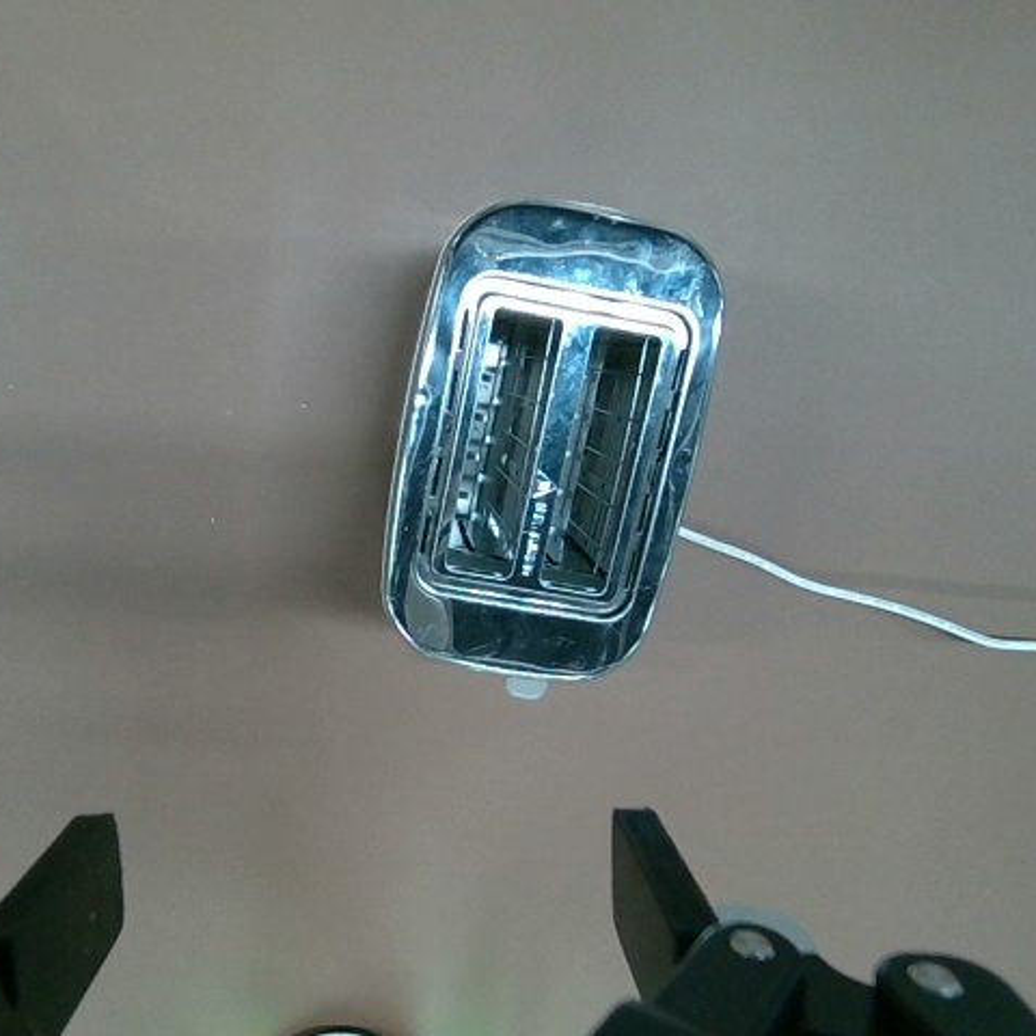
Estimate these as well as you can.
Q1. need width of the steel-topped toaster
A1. approx. 155 millimetres

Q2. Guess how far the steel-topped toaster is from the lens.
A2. approx. 447 millimetres

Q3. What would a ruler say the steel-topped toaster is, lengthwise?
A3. approx. 247 millimetres

